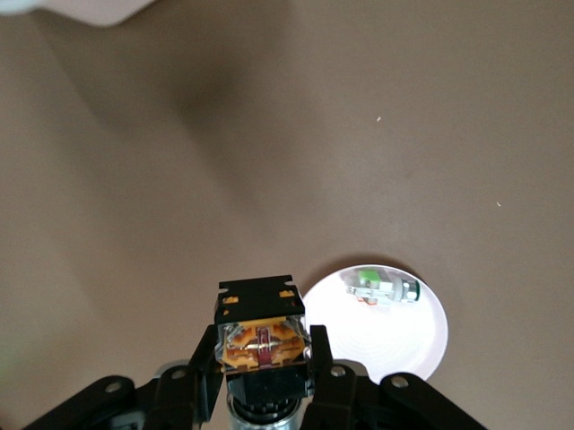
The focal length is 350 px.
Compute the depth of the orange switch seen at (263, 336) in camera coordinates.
Around 13.2 cm.
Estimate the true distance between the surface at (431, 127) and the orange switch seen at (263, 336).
It comes to 32.5 cm.
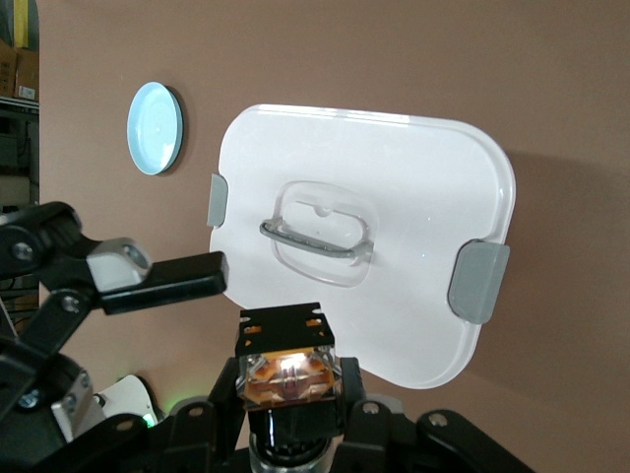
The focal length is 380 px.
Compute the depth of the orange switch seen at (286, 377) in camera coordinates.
Around 13.3 cm.
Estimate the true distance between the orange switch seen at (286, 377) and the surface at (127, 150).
It comes to 90.3 cm.
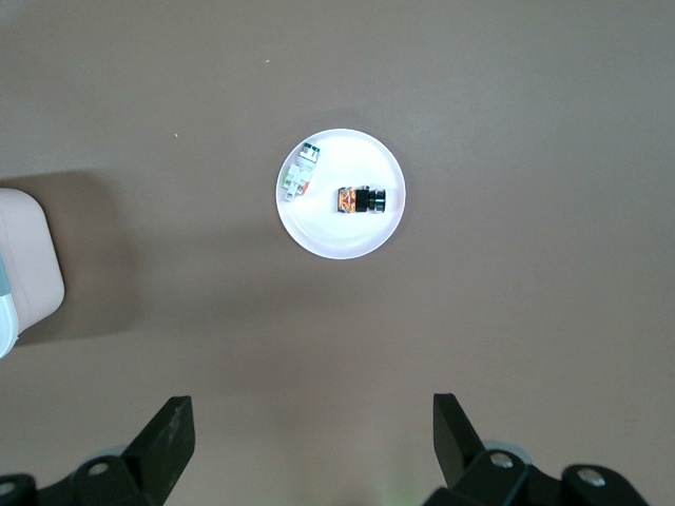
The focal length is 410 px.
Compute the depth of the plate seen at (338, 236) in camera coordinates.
Around 60.7 cm.
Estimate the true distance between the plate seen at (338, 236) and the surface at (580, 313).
It comes to 39.3 cm.
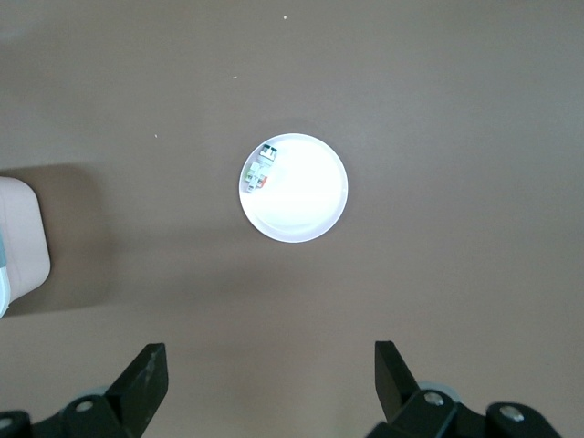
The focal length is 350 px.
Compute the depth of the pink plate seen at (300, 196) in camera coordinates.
Around 61.3 cm.
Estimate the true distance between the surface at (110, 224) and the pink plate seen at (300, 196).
It comes to 33.8 cm.
